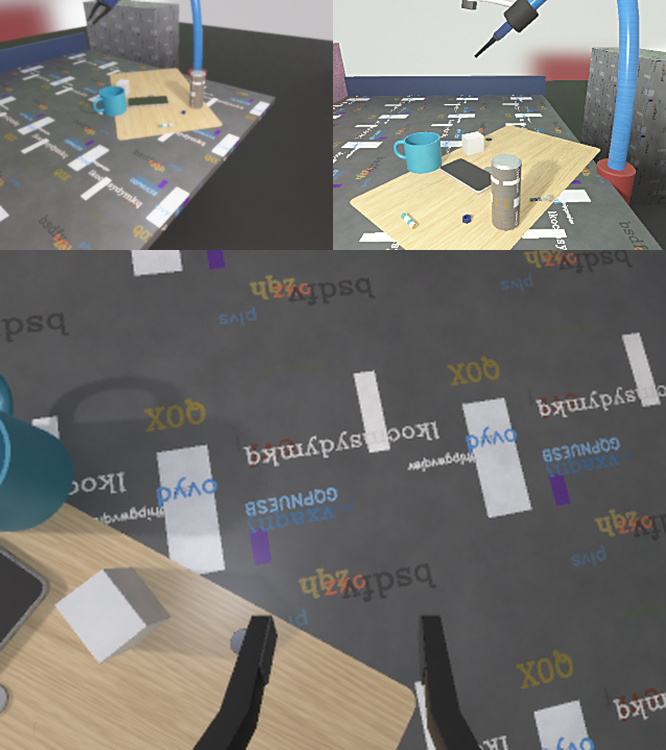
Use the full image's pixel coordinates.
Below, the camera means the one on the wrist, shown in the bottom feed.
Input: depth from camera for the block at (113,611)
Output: 339 millimeters
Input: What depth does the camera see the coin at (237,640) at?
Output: 385 millimeters
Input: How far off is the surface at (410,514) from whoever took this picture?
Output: 402 millimeters
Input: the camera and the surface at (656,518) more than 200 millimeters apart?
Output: Yes
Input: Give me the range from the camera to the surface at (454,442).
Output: 411 millimeters
